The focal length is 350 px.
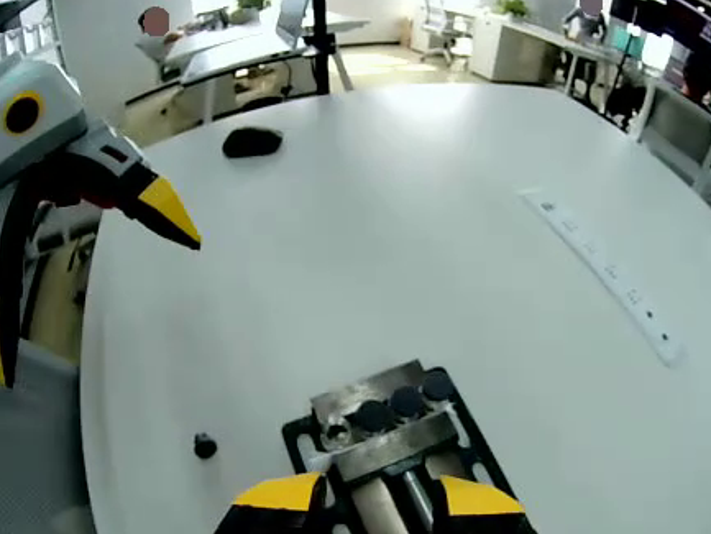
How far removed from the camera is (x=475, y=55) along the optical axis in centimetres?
329.5

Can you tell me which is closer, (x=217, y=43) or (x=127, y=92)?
(x=217, y=43)

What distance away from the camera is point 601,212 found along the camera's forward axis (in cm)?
43.2

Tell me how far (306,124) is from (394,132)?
15.5cm

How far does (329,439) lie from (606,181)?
62.1cm

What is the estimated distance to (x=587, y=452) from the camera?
211 millimetres

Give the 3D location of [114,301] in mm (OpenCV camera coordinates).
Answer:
(-272, 29, 323)

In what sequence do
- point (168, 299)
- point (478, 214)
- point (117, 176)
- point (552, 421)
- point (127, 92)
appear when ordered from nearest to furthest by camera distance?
point (117, 176)
point (552, 421)
point (168, 299)
point (478, 214)
point (127, 92)

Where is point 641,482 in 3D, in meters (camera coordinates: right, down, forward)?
(0.252, 0.178, 0.183)

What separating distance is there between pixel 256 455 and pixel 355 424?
0.091 meters

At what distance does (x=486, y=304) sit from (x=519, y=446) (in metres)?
0.138

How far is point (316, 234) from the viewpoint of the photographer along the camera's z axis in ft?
1.249

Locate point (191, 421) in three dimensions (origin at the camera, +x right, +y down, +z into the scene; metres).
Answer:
(-0.135, 0.120, 0.239)

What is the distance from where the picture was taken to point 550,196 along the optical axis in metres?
0.446

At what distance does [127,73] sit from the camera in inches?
107.45

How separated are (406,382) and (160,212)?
184 millimetres

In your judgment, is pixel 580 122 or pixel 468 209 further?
pixel 580 122

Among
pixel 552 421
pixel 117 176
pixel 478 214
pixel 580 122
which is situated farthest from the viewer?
pixel 580 122

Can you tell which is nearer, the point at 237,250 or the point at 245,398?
the point at 245,398

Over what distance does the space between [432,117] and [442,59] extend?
404.5 centimetres

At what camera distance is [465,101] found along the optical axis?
0.681 metres

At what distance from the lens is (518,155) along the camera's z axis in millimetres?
521

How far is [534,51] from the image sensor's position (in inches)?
119.63
